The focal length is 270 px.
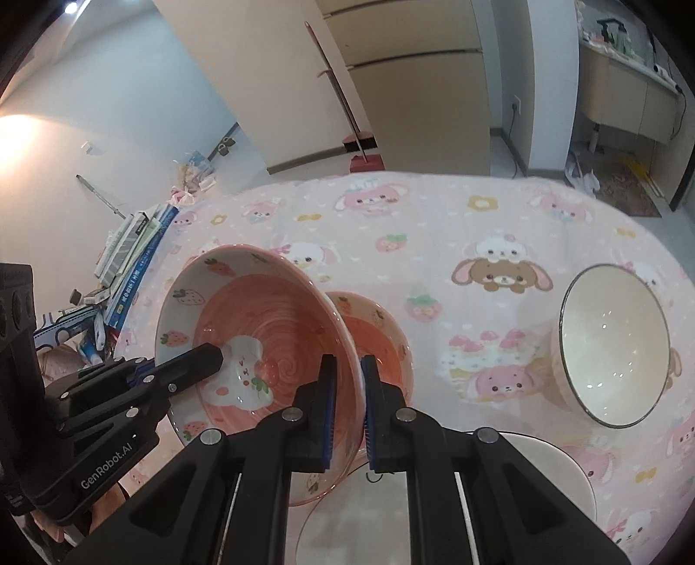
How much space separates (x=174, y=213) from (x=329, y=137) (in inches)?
49.55

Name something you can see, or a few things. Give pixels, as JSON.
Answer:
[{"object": "white plate", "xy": [558, 475]}, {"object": "white bowl", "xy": [613, 347]}]

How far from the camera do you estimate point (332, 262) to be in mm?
286

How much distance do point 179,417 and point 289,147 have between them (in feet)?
5.979

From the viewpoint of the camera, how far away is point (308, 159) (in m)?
1.662

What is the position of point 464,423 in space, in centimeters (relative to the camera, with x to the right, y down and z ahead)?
(8.9, 9.9, 17.2)

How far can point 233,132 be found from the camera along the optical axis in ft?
9.310

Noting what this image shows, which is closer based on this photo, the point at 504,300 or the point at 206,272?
the point at 206,272

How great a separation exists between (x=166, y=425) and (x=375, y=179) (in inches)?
16.83

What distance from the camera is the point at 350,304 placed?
0.629ft

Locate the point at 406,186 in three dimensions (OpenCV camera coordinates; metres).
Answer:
(0.073, -0.130, 0.303)

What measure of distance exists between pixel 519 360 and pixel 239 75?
1.780 meters

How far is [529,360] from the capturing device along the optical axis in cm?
17.4

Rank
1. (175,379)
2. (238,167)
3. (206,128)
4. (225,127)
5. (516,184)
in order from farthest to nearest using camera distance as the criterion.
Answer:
(225,127)
(206,128)
(238,167)
(516,184)
(175,379)

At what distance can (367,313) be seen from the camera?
0.186 metres

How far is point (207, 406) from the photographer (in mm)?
135

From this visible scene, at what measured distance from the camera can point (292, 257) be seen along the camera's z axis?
31.0cm

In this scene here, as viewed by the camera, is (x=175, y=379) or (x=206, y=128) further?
(x=206, y=128)
